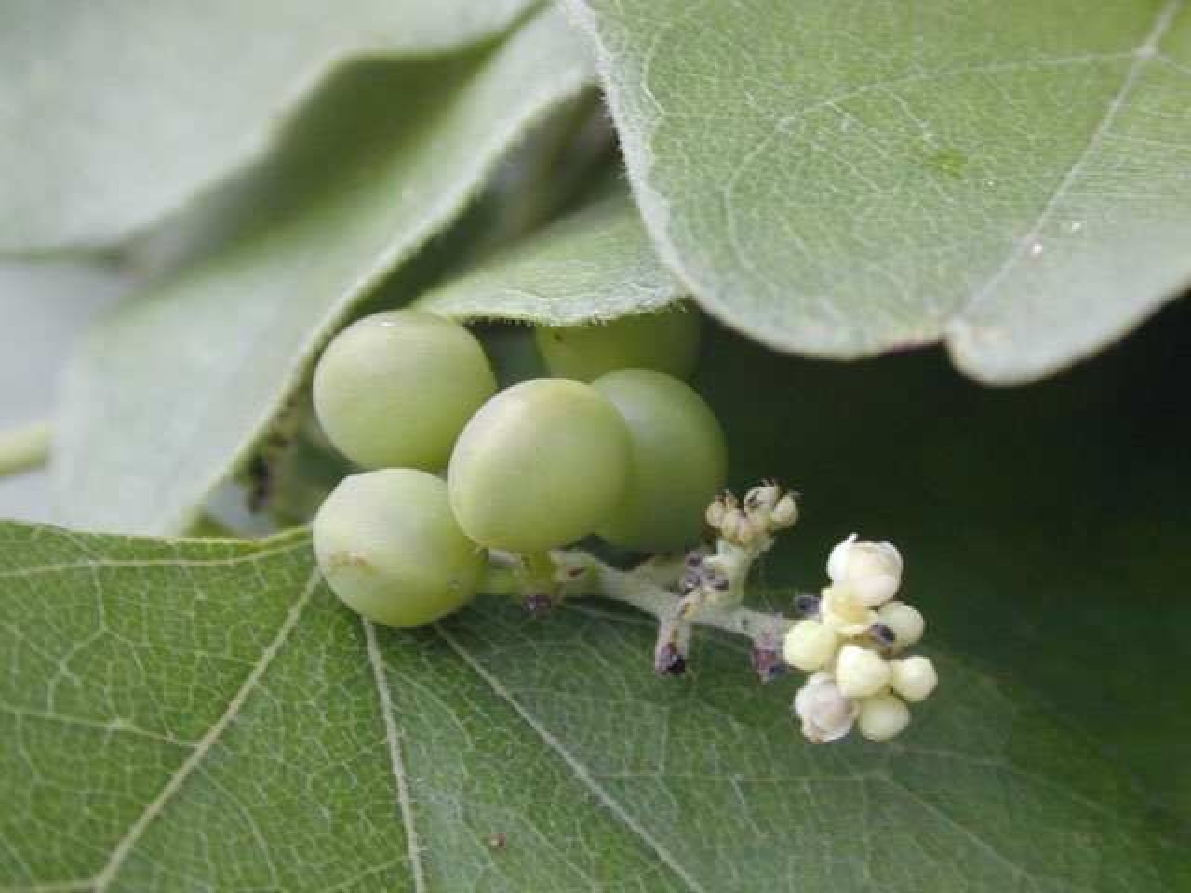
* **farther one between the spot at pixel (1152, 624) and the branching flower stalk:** the spot at pixel (1152, 624)
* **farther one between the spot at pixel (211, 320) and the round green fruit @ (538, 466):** the spot at pixel (211, 320)
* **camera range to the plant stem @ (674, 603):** 8 cm
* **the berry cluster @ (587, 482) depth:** 7 cm
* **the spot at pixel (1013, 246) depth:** 7 cm
